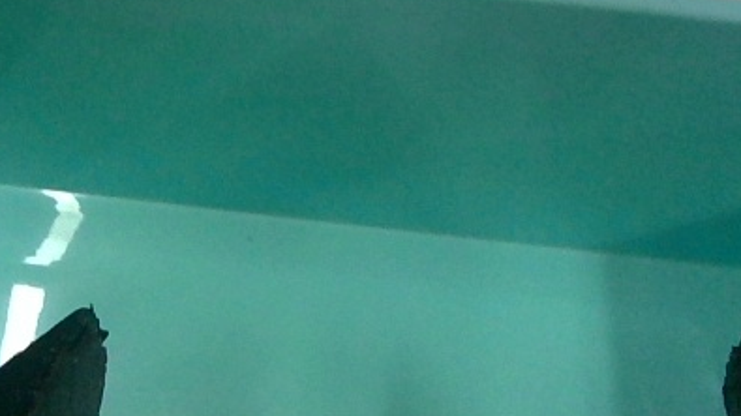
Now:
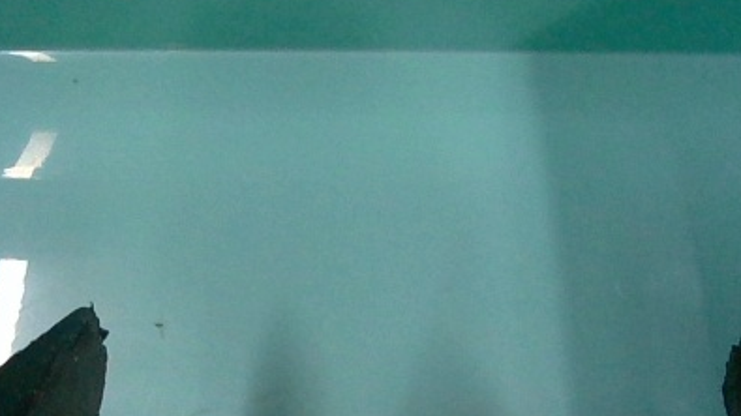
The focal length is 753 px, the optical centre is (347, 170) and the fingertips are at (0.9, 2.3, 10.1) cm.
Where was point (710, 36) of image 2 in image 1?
out of view
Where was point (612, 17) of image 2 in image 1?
[676, 240]
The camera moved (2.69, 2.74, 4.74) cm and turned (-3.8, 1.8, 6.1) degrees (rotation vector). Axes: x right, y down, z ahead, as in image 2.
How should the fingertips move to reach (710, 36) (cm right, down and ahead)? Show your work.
Match in image 1: out of view, so can't triangulate
Depth ~ 15.8 cm
Right of the camera = (x - centre x) * depth / focal length = (710 - 347) * 15.8 / 753 = 7.6 cm
Down from the camera = (y - centre y) * depth / focal length = (36 - 170) * 15.8 / 753 = -2.8 cm
From the fingertips = (right, down, depth) - fingertips = (7.6, -2.8, 15.8) - (0.9, 2.3, 10.1) = (6.7, -5.1, 5.7) cm
Would closing now pinch that exact spot? no
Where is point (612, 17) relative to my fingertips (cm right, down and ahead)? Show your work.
Match in image 1: (676, 240)
Lens distortion: small
Without the rotation = (676, 240) rotated by (3.8, -1.8, -6.1) degrees = (650, 156)
Shift in y = 156 - 17 = 139 px
Pixels from centre = 156 - 170 = -14 px
Depth = (focal length * move down - pixels from centre * move ahead) / shift = (753 * 2.74 - (-14) * 4.74) / 139 = (2063.22 - (-66.36)) / 139 = 2129.58 / 139 = 15.3 cm
Right of the camera = (x - centre x) * depth / focal length = (612 - 347) * 15.3 / 753 = 5.4 cm
Down from the camera = (y - centre y) * depth / focal length = (17 - 170) * 15.3 / 753 = -3.1 cm
From the fingertips = (right, down, depth) - fingertips = (5.4, -3.1, 15.3) - (0.9, 2.3, 10.1) = (4.5, -5.4, 5.2) cm
Would closing now pinch that exact spot? no
